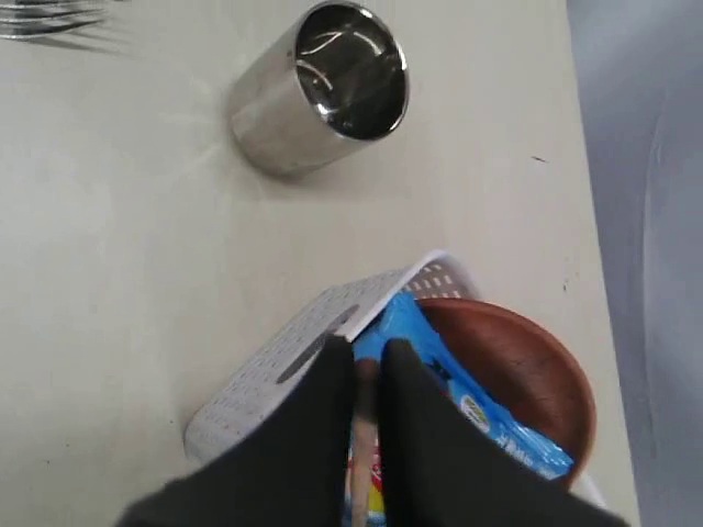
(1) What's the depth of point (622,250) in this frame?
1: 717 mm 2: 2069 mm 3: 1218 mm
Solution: 1
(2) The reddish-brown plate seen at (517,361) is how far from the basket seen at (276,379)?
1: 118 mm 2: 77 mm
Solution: 1
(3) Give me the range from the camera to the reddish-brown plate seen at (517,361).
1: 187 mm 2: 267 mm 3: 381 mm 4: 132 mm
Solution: 2
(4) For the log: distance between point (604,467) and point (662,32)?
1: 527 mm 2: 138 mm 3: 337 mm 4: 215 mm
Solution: 1
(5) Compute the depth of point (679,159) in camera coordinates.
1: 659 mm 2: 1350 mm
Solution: 1
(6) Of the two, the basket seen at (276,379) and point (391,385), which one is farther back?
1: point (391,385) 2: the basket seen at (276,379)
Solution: 2
